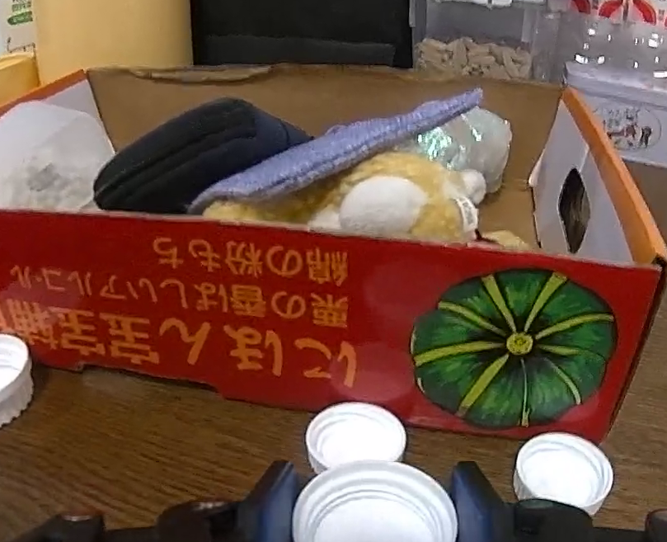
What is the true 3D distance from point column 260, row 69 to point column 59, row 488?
Looks like 282 mm.
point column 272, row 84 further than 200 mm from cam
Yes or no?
yes
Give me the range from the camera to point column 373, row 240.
Looks like 160 mm.
